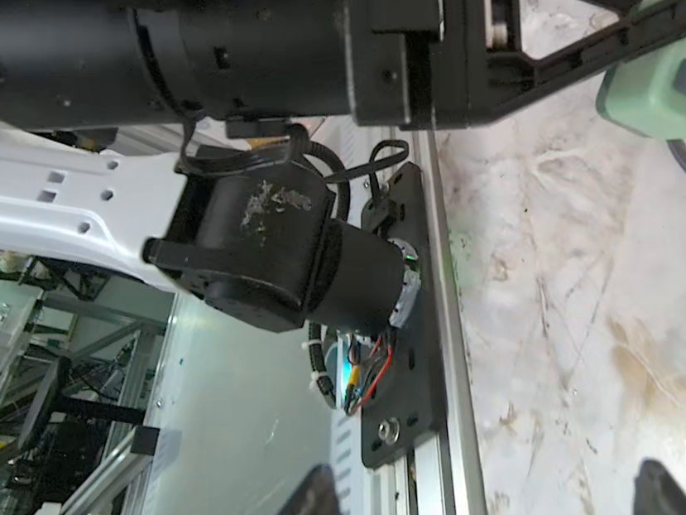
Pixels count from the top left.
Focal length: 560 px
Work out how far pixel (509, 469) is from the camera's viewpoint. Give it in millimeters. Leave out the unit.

274

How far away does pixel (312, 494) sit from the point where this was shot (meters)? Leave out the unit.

0.093

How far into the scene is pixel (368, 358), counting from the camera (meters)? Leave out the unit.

0.390

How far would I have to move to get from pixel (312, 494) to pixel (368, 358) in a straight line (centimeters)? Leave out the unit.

30.0

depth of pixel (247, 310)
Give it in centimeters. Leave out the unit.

32.7

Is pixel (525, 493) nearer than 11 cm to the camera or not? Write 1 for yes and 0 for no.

0

